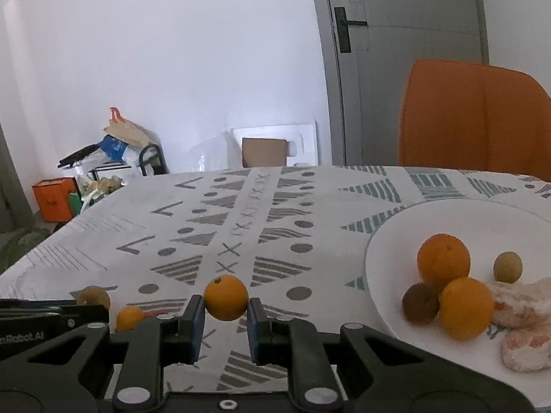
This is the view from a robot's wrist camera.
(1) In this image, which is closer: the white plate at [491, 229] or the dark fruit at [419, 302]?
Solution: the dark fruit
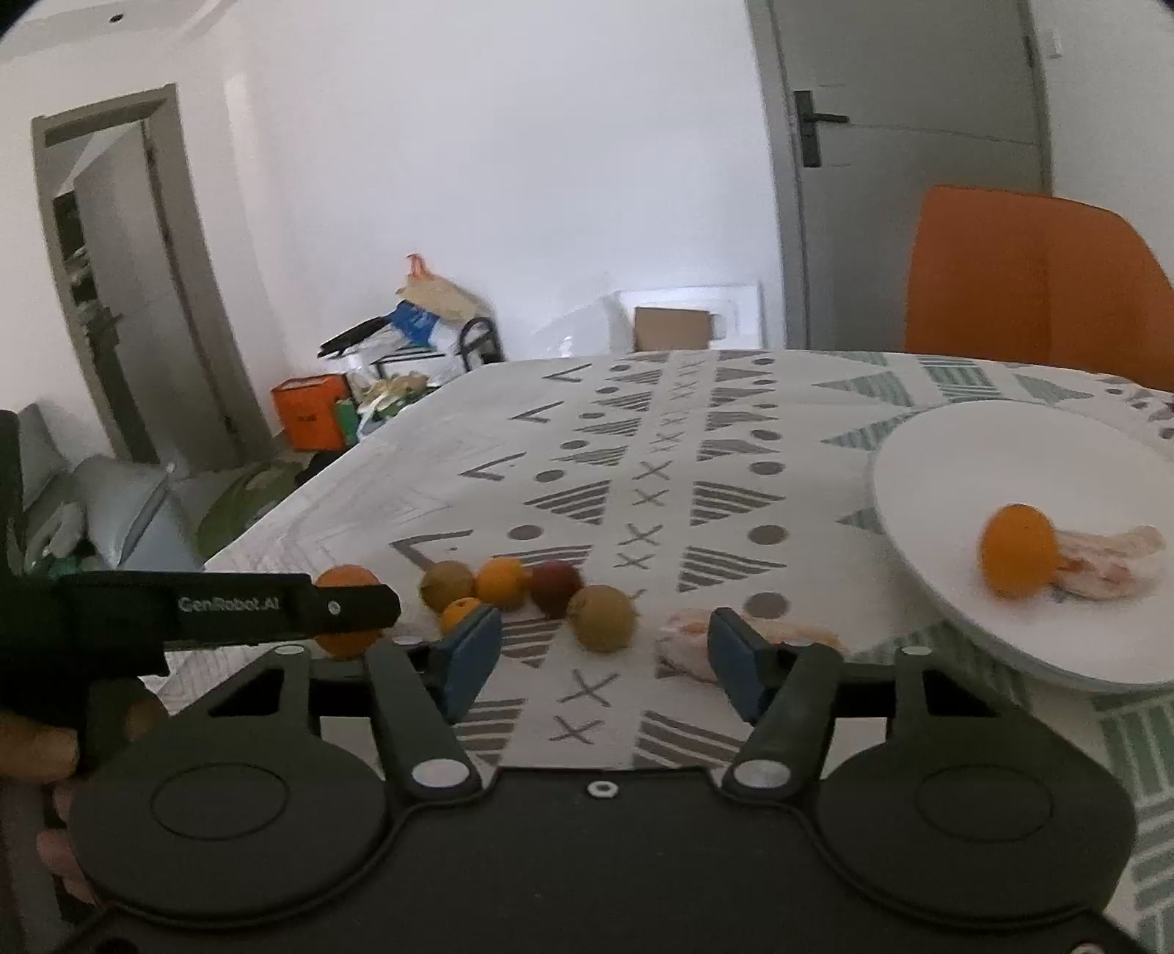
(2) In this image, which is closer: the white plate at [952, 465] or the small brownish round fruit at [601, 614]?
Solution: the small brownish round fruit
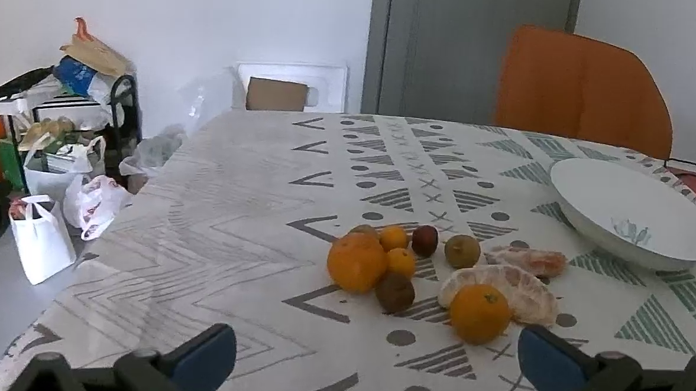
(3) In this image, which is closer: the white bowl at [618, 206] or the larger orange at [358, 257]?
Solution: the larger orange
